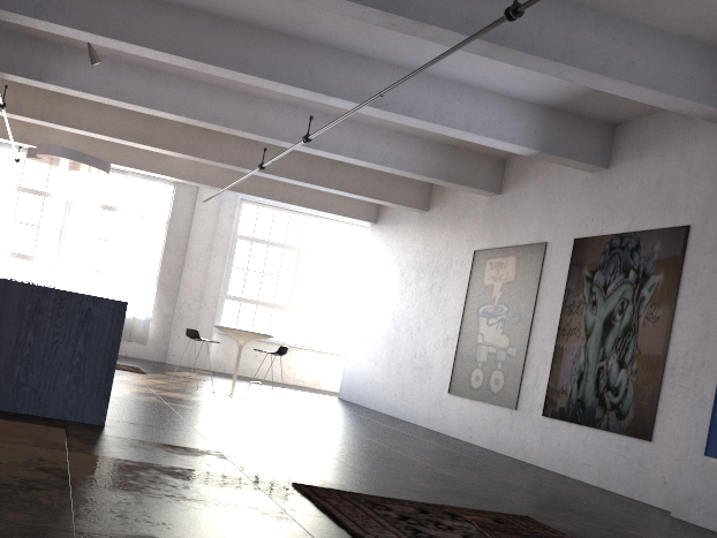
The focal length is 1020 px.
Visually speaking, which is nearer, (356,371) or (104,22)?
(104,22)

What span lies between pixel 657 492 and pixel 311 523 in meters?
5.33

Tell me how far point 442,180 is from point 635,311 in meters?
4.43

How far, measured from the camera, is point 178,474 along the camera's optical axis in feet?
19.5

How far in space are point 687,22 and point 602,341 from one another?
150 inches

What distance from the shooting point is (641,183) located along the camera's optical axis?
10872 mm

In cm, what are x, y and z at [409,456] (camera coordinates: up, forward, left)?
(-184, 988, -50)

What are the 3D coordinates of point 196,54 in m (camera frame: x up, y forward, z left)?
(2.12, 10.33, 1.61)

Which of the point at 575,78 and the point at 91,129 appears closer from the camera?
the point at 575,78

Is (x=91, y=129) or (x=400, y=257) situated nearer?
(x=91, y=129)

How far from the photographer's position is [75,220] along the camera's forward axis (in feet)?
68.7

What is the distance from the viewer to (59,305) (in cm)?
765

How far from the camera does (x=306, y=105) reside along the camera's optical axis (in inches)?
531

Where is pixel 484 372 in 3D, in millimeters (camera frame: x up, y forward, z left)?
(-1394, 13629, -1695)

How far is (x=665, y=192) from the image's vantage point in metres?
10.4

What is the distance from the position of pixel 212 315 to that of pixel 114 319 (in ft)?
46.0

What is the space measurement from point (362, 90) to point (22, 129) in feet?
30.9

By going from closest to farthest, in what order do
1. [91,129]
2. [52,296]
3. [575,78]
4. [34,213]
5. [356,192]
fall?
1. [52,296]
2. [575,78]
3. [91,129]
4. [356,192]
5. [34,213]

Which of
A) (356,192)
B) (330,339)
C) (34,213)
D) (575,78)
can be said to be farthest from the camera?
(330,339)

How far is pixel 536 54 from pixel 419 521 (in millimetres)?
4152

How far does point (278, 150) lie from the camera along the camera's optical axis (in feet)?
54.1

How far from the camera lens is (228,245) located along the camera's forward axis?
21.9m

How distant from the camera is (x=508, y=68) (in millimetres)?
10329
